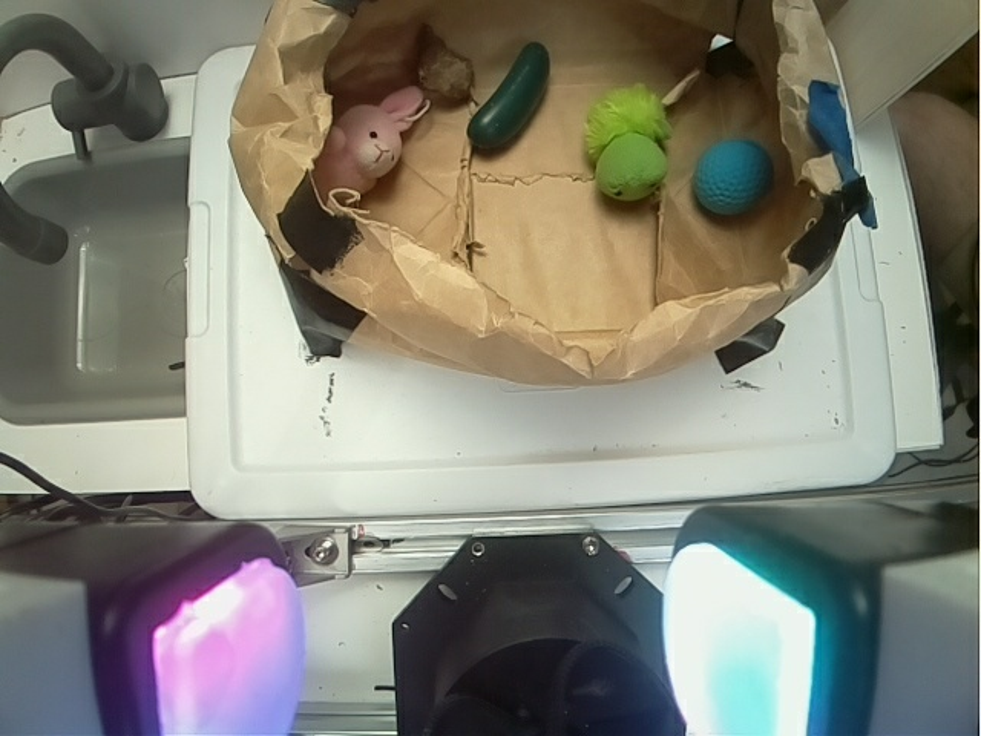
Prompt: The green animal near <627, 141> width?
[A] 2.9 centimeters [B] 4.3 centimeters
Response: [B]

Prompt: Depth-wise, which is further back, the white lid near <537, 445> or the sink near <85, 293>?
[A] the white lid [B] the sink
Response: [B]

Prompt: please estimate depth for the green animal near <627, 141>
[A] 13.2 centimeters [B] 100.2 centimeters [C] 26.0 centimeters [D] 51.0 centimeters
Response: [C]

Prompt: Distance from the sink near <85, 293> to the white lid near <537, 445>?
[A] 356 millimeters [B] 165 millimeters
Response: [A]

